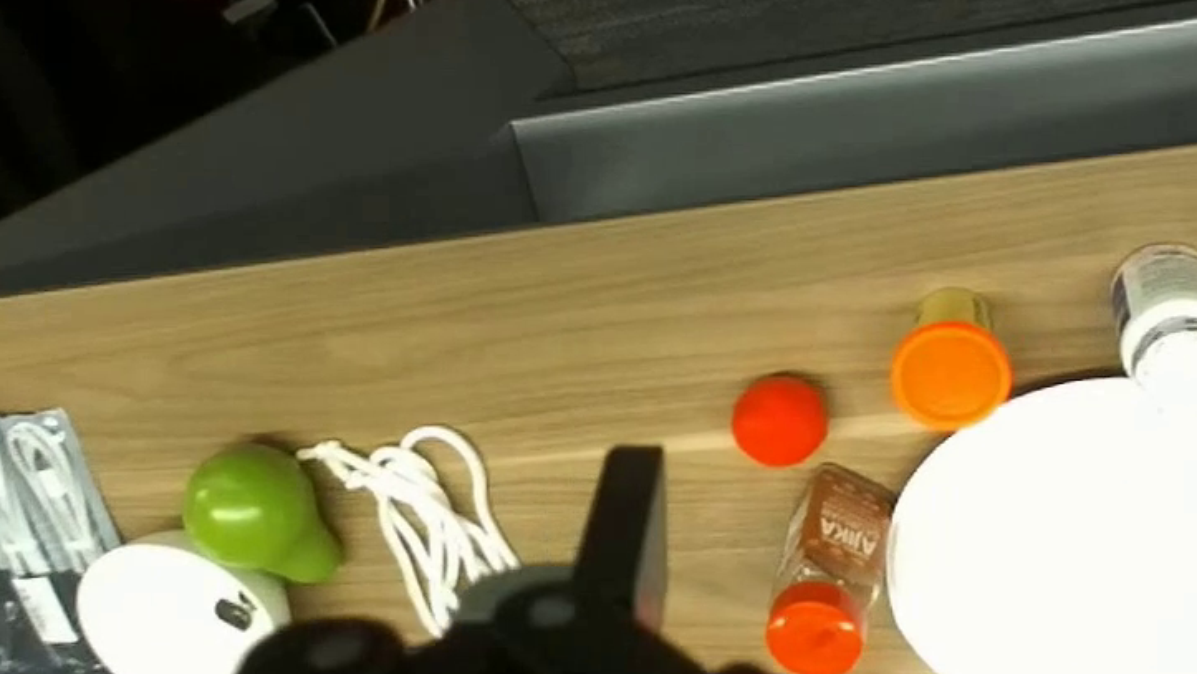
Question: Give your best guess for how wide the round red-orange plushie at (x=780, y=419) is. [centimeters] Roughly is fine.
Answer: 5 centimeters.

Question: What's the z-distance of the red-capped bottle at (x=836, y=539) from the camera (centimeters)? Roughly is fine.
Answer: 56 centimeters.

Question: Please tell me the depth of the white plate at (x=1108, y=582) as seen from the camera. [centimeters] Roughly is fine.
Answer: 62 centimeters.

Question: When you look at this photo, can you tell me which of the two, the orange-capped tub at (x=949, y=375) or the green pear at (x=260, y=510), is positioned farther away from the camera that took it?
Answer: The green pear.

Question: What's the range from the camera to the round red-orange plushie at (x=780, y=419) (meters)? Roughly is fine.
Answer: 0.57 meters.

